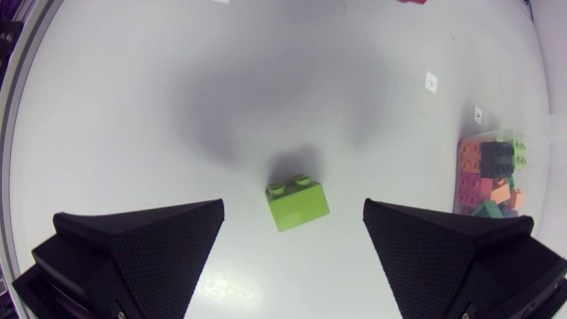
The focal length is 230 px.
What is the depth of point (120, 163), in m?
0.13
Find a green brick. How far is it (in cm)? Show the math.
Pixel: (297, 203)
Edge pixels: (271, 209), (323, 192)
Size in pixels = sqrt((323 - 271)^2 + (209 - 192)^2) = 55 px
Actual size: about 3.1 cm
Distance = focal length * actual size / size in pixels = 230 * 3.1 / 55 = 13.0 cm
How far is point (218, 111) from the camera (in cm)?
14.7
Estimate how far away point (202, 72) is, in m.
0.14
